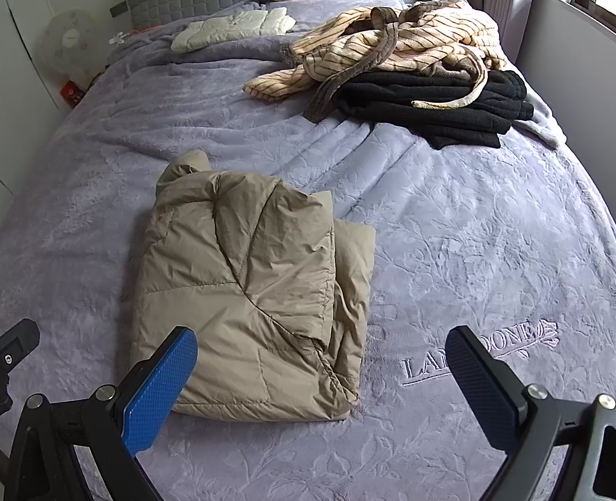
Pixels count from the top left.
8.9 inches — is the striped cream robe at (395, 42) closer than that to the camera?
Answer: no
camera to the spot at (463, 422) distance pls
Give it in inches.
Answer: 10 inches
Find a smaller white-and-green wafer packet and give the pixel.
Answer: not found
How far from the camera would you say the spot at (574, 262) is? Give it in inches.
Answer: 13 inches
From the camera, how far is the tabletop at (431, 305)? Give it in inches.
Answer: not in frame
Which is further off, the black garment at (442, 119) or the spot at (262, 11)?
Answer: the spot at (262, 11)
